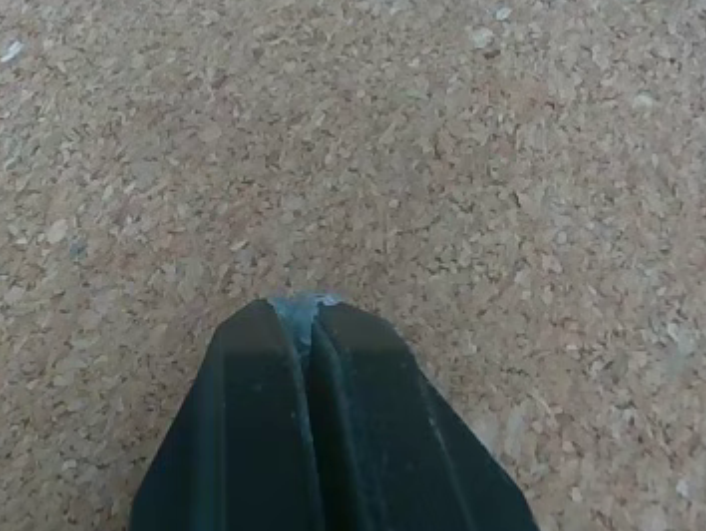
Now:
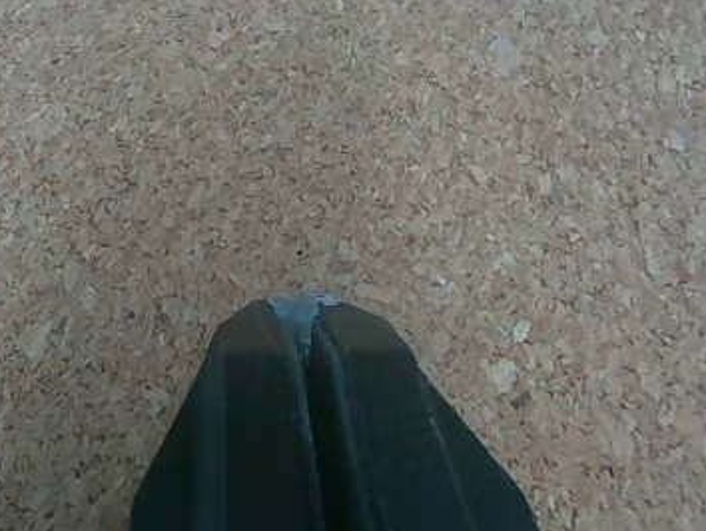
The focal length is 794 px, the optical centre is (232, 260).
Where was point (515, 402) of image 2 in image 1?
[487, 55]
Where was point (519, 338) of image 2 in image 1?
[500, 18]
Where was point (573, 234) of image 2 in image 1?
out of view
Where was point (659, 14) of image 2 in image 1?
out of view
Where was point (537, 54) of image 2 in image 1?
out of view
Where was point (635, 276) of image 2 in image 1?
out of view
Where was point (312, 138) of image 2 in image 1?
out of view
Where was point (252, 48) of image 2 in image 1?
out of view
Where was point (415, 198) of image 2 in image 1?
out of view
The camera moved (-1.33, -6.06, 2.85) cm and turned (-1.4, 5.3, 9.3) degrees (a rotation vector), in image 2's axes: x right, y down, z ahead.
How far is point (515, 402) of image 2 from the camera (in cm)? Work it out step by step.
Match in image 1: (487, 55)
Lens distortion: small
Corrected for the turn = (487, 55) rotated by (1.4, -5.3, -9.3) degrees = (373, 7)
Parallax in y = 7 - 402 = -395 px
Pixels from centre = 7 - 260 = -253 px
Depth = (focal length · move down - pixels from centre · move ahead) / parallax = (794 · (-6.06) - (-253) · 2.85) / (-395) = (-4811.64 - (-721.05)) / (-395) = -4090.59 / (-395) = 10.4 cm
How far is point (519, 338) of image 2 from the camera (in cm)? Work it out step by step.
Match in image 1: (500, 18)
Lens distortion: small
Corrected for the turn = (500, 18) rotated by (1.4, -5.3, -9.3) degrees = (380, -31)
Parallax in y = -31 - 338 = -369 px
Pixels from centre = -31 - 260 = -291 px
Depth = (focal length · move down - pixels from centre · move ahead) / parallax = (794 · (-6.06) - (-291) · 2.85) / (-369) = (-4811.64 - (-829.35)) / (-369) = -3982.29 / (-369) = 10.8 cm
